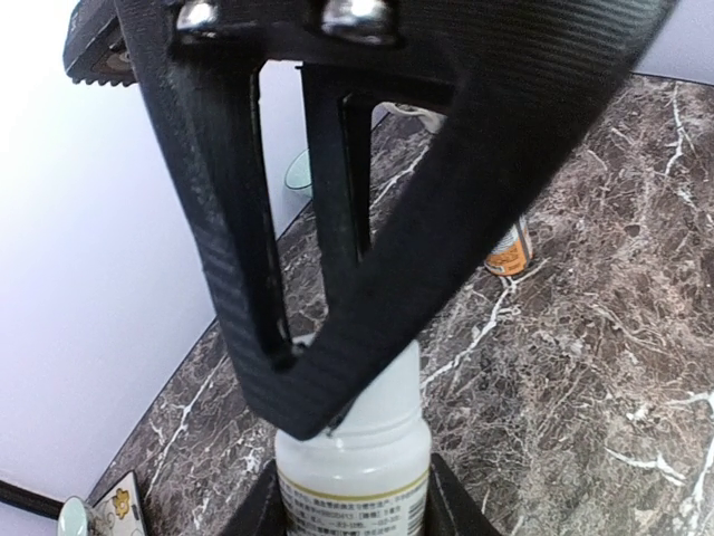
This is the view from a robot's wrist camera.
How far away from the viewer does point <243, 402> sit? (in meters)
0.442m
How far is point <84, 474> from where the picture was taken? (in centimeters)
51.6cm
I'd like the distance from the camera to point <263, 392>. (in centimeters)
6.0cm
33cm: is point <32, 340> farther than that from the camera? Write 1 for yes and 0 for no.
1
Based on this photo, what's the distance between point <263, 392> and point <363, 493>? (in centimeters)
2.9cm
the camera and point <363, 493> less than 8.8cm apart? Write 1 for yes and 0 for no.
1
